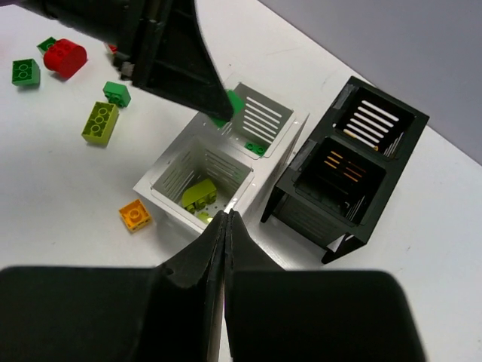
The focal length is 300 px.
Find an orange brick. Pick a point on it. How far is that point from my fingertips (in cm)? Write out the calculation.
Where the fingertips would meet: pixel (228, 218), depth ≈ 14.9 cm
Orange brick: pixel (134, 214), depth ≈ 40.2 cm
Forward = object depth - fingertip depth = 40.2 - 14.9 = 25.3 cm
Right of the fingertips ≈ -14.0 cm
Down from the fingertips ≈ 2.3 cm
Straight-line distance = √(forward² + right² + down²) = √(25.3² + (-14.0)² + 2.3²) = 29.0 cm
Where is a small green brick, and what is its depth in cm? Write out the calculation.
Pixel: (116, 92)
Edge pixels: (112, 102), (121, 84)
Span in pixels = √((121 - 112)² + (102 - 84)²) = 20 px
True span ≈ 3.3 cm
Distance = focal length · true span / span in pixels = 300 · 3.3 / 20 = 49.5 cm
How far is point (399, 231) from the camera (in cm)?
43.0
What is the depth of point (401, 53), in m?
0.468
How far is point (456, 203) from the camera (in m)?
0.454
